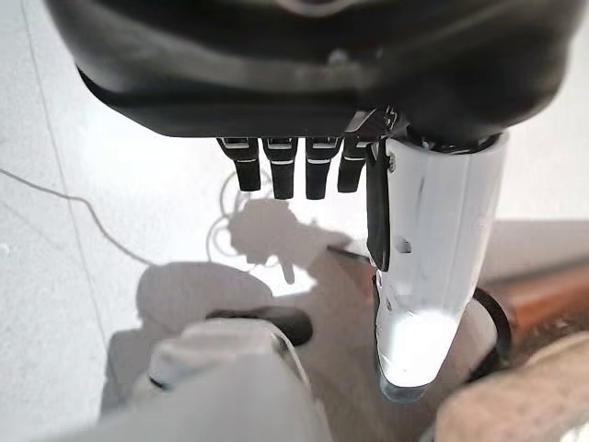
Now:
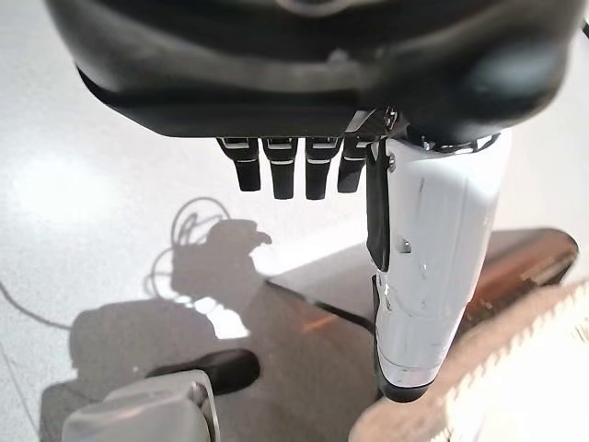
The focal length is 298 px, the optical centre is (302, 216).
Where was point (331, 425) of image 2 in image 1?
[378, 404]
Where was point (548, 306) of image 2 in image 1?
out of view
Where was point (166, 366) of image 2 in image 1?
[224, 309]
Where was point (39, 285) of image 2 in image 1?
[121, 214]
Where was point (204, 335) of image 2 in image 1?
[263, 288]
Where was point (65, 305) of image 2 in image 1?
[142, 236]
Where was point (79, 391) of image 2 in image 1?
[146, 317]
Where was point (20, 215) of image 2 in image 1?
[111, 146]
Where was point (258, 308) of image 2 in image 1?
[318, 271]
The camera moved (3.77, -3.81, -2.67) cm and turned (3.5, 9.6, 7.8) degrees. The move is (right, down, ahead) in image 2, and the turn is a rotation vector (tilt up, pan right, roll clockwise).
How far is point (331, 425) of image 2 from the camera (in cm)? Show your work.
Same point in image 1: (378, 404)
Lens distortion: small
With the camera's turn undone = (378, 404) rotated by (-3.5, -9.6, -7.8) degrees = (354, 414)
Parallax in x = 354 - 331 = 23 px
Pixels from centre = 354 - 302 = 52 px
Depth = (focal length * move right - pixels from centre * move ahead) / parallax = (298 * 3.77 - 52 * (-2.67)) / 23 = (1123.46 - (-138.84)) / 23 = 1262.3 / 23 = 54.9 cm
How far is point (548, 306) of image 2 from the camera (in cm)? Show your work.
Same point in image 1: out of view, so can't triangulate
Depth: about 24.5 cm
